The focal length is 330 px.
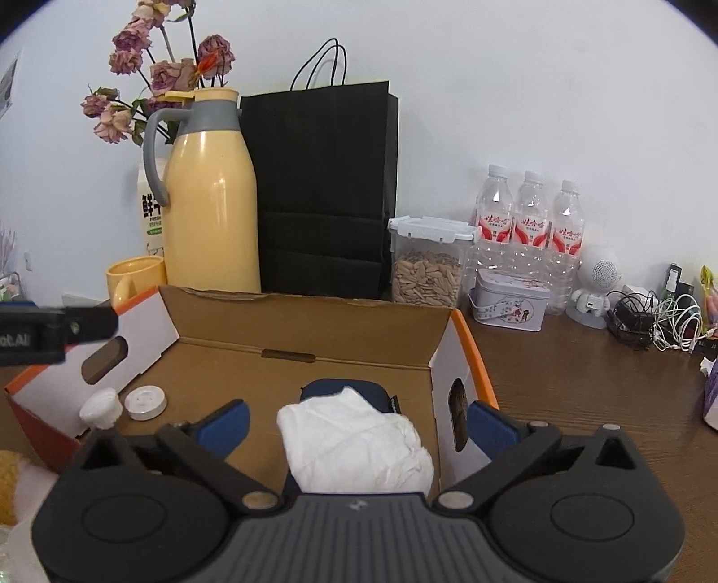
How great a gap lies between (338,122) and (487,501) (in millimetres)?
474

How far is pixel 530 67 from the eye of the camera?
0.377m

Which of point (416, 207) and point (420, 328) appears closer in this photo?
point (420, 328)

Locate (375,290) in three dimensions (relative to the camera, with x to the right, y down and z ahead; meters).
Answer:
(0.024, -0.048, 0.486)

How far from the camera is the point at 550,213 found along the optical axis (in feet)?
1.489

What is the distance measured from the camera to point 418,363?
332mm

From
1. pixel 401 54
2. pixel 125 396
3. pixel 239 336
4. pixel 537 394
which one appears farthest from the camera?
pixel 401 54

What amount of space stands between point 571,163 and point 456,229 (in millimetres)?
269

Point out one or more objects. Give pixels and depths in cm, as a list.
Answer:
- cardboard box (314, 323): 32.6 cm

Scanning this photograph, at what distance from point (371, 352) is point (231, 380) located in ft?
0.463

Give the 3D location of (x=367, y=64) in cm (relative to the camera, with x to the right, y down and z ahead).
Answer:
(1.3, -44.2, 44.4)

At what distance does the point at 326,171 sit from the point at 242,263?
0.177 m

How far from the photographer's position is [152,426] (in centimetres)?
22.9

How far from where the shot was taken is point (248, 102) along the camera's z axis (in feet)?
1.404

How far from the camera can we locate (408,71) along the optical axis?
1.429 feet

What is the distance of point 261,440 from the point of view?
0.236m

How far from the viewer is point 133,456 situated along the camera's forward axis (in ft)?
0.211

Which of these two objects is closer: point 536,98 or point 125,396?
point 125,396
